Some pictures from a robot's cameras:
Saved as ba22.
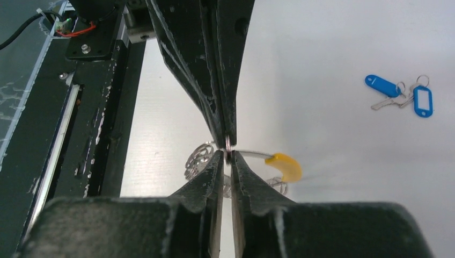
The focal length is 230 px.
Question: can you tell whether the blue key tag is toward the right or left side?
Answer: right

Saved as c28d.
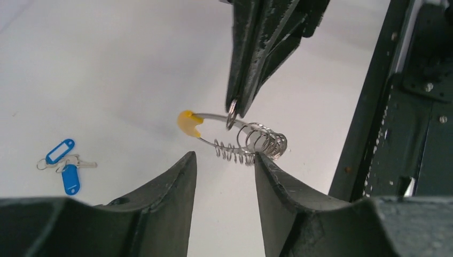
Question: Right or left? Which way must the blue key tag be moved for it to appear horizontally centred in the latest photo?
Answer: right

